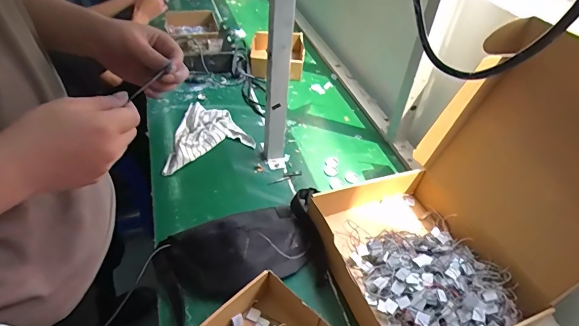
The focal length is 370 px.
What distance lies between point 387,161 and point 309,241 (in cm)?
37.2

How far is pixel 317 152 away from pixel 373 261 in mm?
379

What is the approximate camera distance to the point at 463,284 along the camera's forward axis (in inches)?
25.73

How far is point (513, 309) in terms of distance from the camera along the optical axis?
642 mm

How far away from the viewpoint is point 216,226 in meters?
0.678

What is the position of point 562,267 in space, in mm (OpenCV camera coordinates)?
(502, 192, 684)

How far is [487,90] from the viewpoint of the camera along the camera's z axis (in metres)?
0.735

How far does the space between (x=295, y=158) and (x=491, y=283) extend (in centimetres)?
51.8

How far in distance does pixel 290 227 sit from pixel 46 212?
0.421m

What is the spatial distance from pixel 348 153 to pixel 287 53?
1.211ft

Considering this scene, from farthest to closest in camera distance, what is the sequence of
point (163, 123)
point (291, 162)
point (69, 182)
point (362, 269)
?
point (163, 123) > point (291, 162) > point (362, 269) > point (69, 182)

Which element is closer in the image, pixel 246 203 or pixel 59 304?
pixel 59 304

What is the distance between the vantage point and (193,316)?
63.6 centimetres

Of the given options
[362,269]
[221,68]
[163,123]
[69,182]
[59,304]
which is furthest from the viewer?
[221,68]

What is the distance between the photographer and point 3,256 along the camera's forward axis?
421mm

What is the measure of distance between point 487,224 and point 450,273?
196mm

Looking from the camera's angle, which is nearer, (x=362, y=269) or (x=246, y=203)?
(x=362, y=269)

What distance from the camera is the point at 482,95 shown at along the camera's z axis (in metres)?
0.738

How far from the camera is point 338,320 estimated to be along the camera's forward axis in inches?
25.68

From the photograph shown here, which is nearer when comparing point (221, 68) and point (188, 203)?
point (188, 203)

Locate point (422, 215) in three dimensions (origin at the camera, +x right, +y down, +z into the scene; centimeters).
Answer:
(30.1, 11.8, 83.9)

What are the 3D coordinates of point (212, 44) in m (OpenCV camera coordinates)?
(-0.261, -0.400, 1.260)

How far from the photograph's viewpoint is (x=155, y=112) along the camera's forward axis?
1.061 meters
